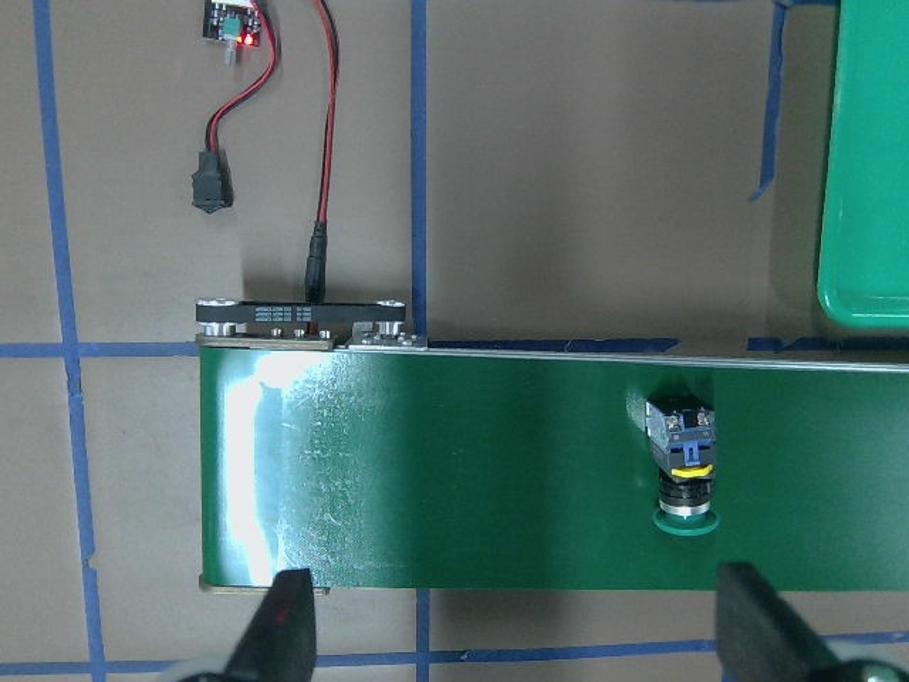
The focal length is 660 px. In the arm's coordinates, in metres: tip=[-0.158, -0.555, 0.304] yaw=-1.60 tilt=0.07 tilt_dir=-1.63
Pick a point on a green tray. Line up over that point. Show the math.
Green tray: at (862, 277)
Going straight down, the gripper lands at: (454, 394)
Offset right in the picture ≈ 0.300 m
Offset up in the picture ≈ 0.063 m
Picture right, in the arm's axes = (cos(yaw), sin(yaw)) = (cos(-1.60), sin(-1.60)) = (-0.029, -1.000)
Picture up, in the arm's axes = (-sin(yaw), cos(yaw)) = (1.000, -0.029)
Move = offset right * picture right + offset up * picture up = 0.300 * (-0.029, -1.000) + 0.063 * (1.000, -0.029) = (0.054, -0.302) m
New position = tip + move = (-0.158, -0.555) + (0.054, -0.302) = (-0.104, -0.857) m
Distance to move = sqrt(0.054^2 + (-0.302)^2) = 0.307 m
Lined up to begin with (within 0.02 m)? 0.307 >= 0.02, so no
